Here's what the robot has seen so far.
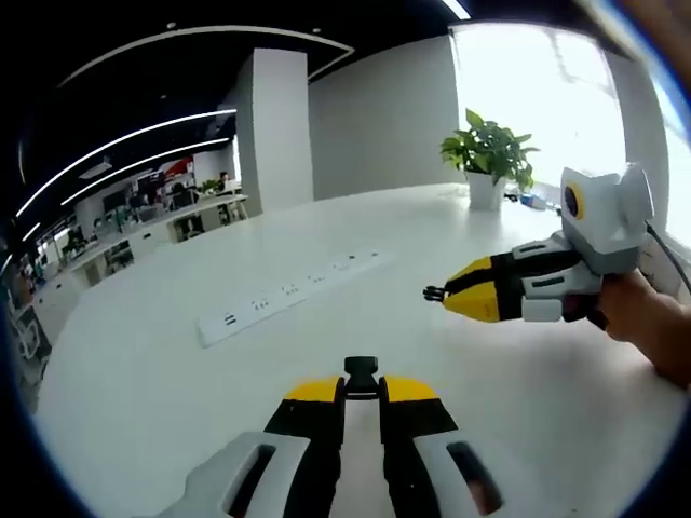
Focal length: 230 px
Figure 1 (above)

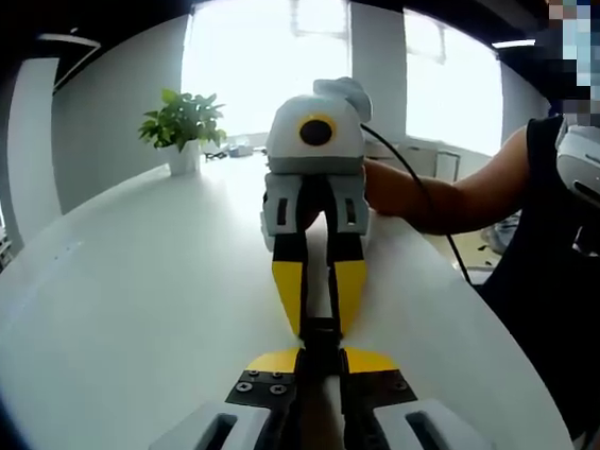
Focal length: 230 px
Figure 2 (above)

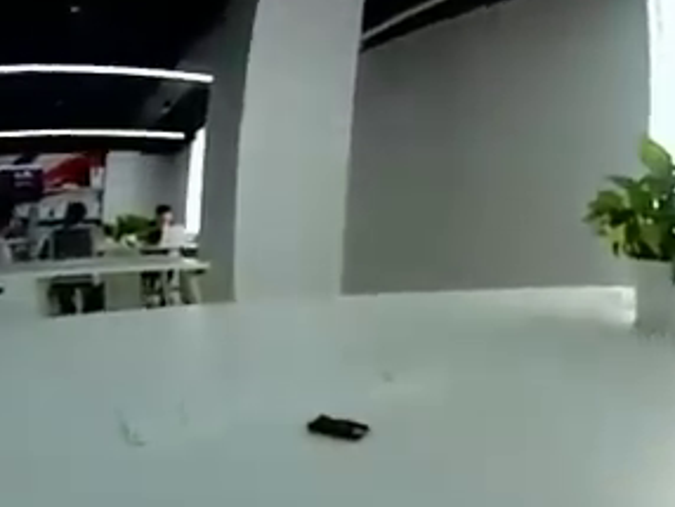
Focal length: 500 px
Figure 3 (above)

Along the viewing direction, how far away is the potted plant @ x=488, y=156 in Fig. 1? 580 mm.
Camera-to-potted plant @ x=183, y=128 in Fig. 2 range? 695 mm.
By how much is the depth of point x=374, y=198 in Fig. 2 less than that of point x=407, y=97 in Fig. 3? 3150 mm.
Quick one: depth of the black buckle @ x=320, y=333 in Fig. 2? 129 mm.
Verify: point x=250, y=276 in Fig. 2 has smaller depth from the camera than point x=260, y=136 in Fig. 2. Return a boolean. True
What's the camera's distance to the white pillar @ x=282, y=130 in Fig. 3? 2679 mm.
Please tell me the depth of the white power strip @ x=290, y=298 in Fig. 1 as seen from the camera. 268 mm.
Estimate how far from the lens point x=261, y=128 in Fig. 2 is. 2171 mm.
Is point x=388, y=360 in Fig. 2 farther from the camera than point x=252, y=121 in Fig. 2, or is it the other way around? Point x=252, y=121 in Fig. 2.
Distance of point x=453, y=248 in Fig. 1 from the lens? 387 mm.
